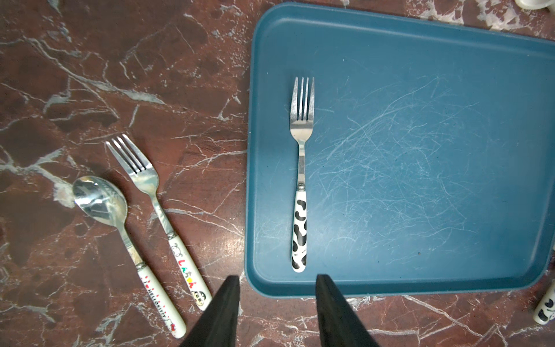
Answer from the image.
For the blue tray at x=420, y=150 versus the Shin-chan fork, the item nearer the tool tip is the Shin-chan fork.
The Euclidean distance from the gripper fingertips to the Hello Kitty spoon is 7 inches.
